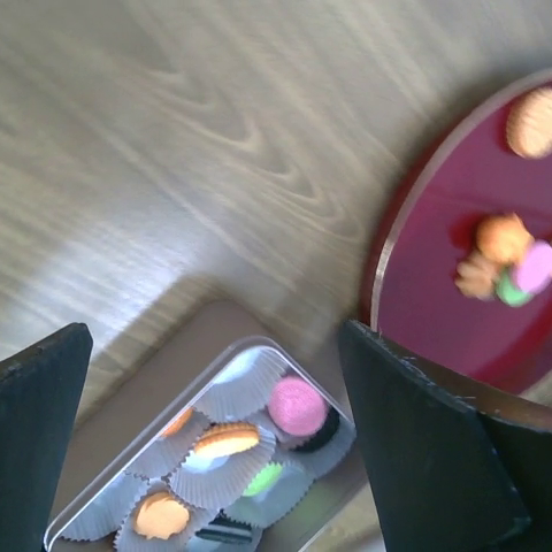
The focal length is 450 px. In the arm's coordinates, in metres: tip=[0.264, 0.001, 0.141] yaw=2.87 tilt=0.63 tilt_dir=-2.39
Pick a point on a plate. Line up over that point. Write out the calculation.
Plate: at (432, 299)
Where the gripper would land: (137, 233)
Error right in the picture ≈ 0.243 m
Error up in the picture ≈ -0.082 m
Picture right, in the arm's axes = (cos(yaw), sin(yaw)) = (cos(2.87), sin(2.87)) = (-0.963, 0.268)
Picture up, in the arm's axes = (-sin(yaw), cos(yaw)) = (-0.268, -0.963)
Move = error right × picture right + error up × picture up = 0.243 × (-0.963, 0.268) + (-0.082) × (-0.268, -0.963) = (-0.212, 0.144) m
Target = tip + move = (0.264, 0.001) + (-0.212, 0.144) = (0.052, 0.145) m
Distance to move = √((-0.212)² + 0.144²) = 0.256 m
Lined up to begin with (within 0.02 m)? 0.256 ≥ 0.02, so no
